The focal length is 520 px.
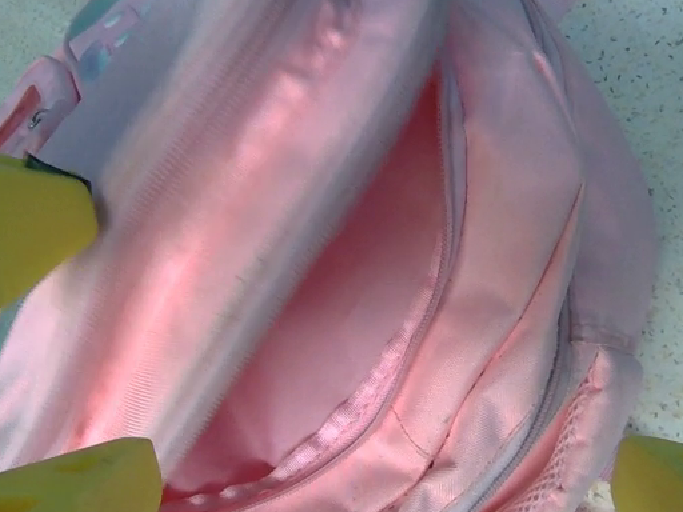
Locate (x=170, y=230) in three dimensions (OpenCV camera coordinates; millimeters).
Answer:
(-49, -7, 153)

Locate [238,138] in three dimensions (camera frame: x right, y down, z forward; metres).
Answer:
(-0.029, -0.033, 0.151)

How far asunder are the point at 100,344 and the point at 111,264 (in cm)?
2.5

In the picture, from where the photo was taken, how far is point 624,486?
8.6 centimetres

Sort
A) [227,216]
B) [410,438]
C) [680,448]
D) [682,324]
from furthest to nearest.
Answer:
[682,324], [410,438], [227,216], [680,448]

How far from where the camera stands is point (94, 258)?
0.506 feet

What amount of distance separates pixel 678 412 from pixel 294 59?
219 millimetres

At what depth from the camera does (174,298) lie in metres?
0.153

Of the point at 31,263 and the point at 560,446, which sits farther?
the point at 560,446

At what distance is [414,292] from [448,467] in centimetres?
6.2

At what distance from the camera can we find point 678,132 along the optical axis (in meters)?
0.247

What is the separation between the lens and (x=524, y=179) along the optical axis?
171 millimetres

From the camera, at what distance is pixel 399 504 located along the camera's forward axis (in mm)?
184

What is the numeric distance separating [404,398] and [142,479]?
4.36 inches

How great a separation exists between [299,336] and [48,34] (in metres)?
0.488

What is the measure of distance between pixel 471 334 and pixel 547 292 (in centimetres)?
2.9

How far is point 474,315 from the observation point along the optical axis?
0.177 meters

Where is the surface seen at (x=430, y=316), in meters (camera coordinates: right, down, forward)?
(0.031, 0.021, 0.182)

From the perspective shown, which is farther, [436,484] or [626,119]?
[626,119]

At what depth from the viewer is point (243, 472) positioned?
0.672 feet

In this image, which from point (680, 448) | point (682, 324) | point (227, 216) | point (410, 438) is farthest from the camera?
point (682, 324)

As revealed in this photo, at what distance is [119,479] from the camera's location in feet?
0.272

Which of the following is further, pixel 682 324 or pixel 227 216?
pixel 682 324
